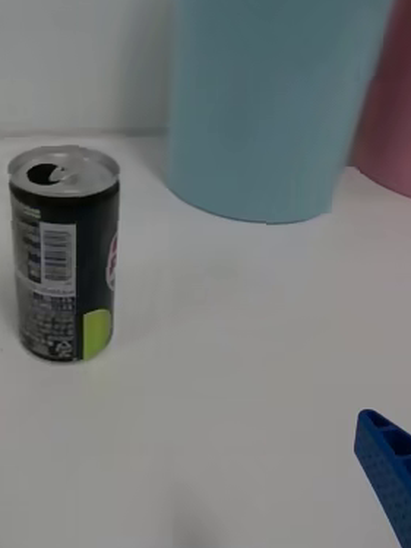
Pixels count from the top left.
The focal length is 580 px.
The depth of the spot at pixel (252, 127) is 40.8cm.
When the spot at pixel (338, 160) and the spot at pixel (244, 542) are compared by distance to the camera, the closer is the spot at pixel (244, 542).
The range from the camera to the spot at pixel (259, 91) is 39.3cm.
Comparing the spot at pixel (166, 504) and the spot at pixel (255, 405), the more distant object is the spot at pixel (255, 405).
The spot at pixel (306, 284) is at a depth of 39.2cm.
